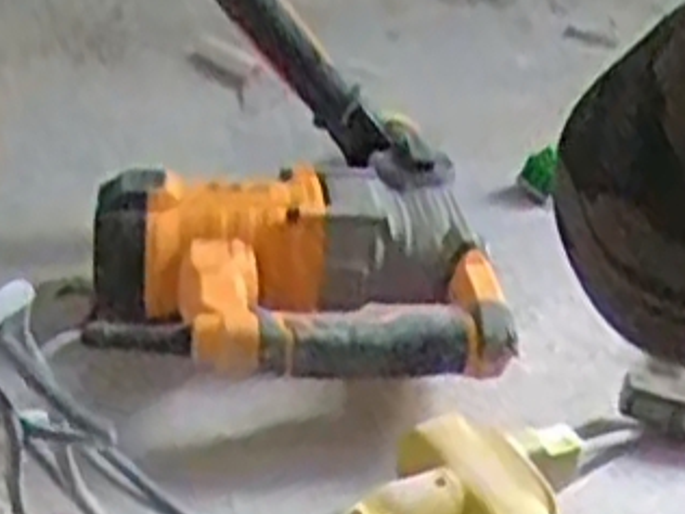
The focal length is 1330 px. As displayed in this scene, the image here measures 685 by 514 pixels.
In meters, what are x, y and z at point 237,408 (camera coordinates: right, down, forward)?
(-0.059, 0.086, 0.751)

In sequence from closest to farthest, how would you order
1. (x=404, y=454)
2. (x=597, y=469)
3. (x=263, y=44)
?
1. (x=404, y=454)
2. (x=597, y=469)
3. (x=263, y=44)

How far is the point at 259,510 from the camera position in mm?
667

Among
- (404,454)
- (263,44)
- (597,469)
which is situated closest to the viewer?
(404,454)

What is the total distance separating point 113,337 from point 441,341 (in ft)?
0.570

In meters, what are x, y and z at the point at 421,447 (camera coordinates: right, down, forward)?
(0.040, 0.097, 0.673)

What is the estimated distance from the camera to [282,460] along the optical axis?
0.723 meters

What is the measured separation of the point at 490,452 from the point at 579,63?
34.39 inches

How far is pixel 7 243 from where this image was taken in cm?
99.6

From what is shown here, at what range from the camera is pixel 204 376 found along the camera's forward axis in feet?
2.398

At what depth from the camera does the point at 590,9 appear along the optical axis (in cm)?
150.7

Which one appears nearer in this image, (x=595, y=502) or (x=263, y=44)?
(x=595, y=502)

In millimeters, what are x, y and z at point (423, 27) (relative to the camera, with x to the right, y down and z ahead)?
(84, -237, 1370)

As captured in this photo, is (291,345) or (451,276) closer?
(291,345)

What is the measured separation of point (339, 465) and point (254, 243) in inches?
5.56

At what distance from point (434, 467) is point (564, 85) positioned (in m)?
0.840

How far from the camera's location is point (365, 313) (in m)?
0.733

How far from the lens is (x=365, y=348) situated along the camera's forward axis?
0.707m

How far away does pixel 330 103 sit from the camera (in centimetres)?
90.0

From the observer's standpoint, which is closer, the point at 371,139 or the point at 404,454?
the point at 404,454

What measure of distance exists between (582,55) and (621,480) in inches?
31.96

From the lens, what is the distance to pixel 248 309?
734 millimetres

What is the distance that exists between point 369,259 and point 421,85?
546 mm
